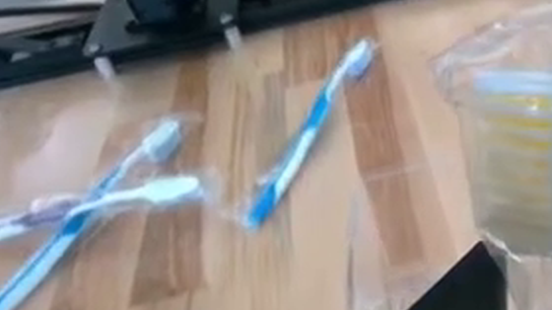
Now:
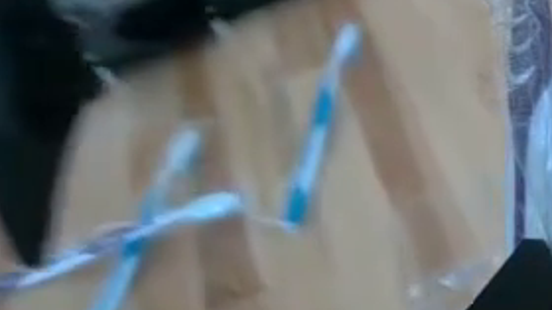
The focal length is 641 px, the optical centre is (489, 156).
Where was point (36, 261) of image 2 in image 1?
moved
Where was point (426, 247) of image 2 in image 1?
[399, 262]
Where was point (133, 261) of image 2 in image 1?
[66, 240]
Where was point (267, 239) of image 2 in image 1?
[222, 236]
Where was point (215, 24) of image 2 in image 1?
[229, 33]
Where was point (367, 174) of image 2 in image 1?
[350, 182]
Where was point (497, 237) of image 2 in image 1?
hidden
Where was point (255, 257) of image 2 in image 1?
[203, 253]
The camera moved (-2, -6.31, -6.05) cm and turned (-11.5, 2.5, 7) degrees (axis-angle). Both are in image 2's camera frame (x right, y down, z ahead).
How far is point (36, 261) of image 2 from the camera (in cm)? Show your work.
In image 1: it moved, so can't triangulate
Depth by eye ≈ 17.9 cm
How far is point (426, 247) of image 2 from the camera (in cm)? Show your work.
In image 1: (399, 262)
Lens distortion: small
Corrected for the turn = (399, 262) rotated by (11.5, -2.5, -7) degrees = (377, 145)
Shift in y = 145 - 247 = -102 px
Pixels from centre = 145 - 156 = -11 px
Depth = (focal length · move down - pixels from centre · move ahead) / shift = (641 · (-6.31) - (-11) · (-6.05)) / (-102) = (-4044.71 - 66.55) / (-102) = -4111.26 / (-102) = 40.3 cm
